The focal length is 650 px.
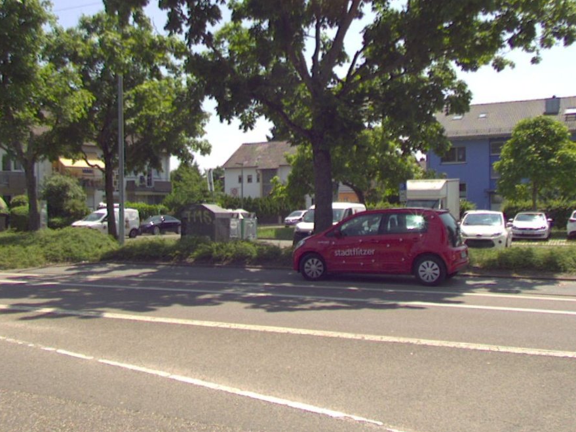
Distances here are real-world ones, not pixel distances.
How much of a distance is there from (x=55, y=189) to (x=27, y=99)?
25112 millimetres

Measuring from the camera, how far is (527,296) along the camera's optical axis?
12.0 m

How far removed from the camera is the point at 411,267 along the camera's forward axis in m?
12.8

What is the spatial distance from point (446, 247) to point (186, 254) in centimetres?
809

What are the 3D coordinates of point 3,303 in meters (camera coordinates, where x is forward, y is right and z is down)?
(10.64, -4.76, 1.41)

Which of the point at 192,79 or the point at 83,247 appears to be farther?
the point at 83,247

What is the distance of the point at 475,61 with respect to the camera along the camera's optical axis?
18.0 metres

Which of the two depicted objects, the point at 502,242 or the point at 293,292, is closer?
the point at 293,292

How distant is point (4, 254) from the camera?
60.1 feet

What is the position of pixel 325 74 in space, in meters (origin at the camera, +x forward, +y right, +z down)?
(16.20, 0.90, -3.41)

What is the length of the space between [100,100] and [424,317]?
19.8 metres

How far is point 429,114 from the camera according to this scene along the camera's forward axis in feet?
53.9

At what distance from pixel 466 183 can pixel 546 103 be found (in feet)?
27.9

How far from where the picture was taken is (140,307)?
33.0 feet

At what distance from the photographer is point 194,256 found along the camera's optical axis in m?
18.2

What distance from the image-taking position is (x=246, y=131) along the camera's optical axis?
2088 centimetres

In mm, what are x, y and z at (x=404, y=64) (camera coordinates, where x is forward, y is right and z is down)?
(16628, 2903, -3712)

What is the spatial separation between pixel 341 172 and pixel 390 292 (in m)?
26.8

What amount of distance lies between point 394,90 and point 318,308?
1045 cm

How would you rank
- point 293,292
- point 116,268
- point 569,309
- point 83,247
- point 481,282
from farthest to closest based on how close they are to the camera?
point 83,247, point 116,268, point 481,282, point 293,292, point 569,309

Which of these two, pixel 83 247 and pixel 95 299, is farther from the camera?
pixel 83 247

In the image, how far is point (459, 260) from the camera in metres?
12.7

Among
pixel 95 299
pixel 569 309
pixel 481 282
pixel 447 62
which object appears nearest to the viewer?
pixel 569 309
